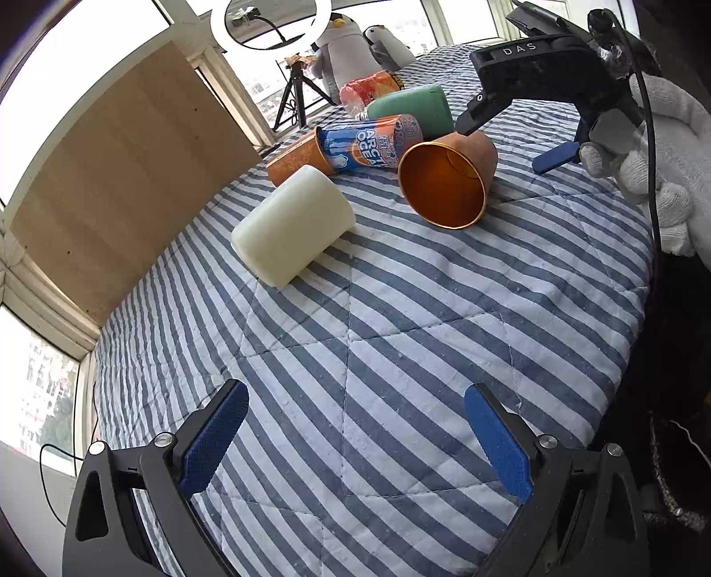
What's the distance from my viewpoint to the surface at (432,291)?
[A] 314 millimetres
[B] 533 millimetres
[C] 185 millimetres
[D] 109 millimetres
[C]

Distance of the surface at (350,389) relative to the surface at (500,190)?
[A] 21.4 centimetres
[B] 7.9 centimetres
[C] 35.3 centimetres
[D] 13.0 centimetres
[A]

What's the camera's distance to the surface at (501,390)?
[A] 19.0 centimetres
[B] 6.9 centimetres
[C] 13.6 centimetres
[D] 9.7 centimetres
[C]

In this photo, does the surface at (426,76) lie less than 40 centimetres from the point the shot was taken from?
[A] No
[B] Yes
[A]

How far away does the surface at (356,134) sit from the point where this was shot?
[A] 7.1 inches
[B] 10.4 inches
[B]

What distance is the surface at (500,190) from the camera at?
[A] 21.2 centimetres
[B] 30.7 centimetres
[A]

